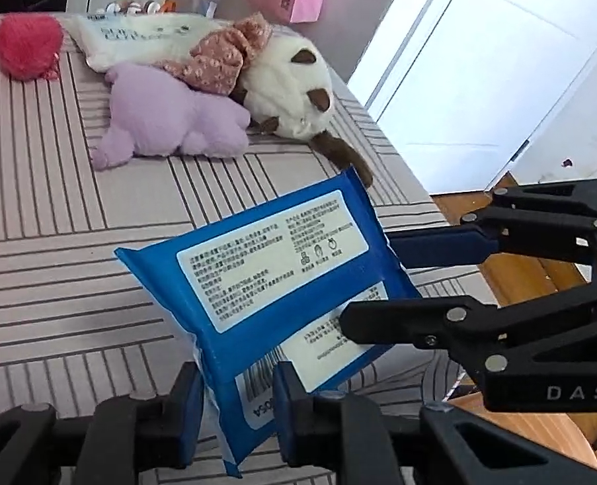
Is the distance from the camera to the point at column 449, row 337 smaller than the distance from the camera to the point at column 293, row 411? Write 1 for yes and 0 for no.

0

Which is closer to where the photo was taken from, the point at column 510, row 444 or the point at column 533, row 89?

Comparing the point at column 510, row 444 with the point at column 533, row 89, the nearer to the camera is the point at column 510, row 444.

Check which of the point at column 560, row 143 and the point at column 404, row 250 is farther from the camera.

Ranking the point at column 560, row 143 and the point at column 404, row 250 by depth, the farther comes out as the point at column 560, row 143.

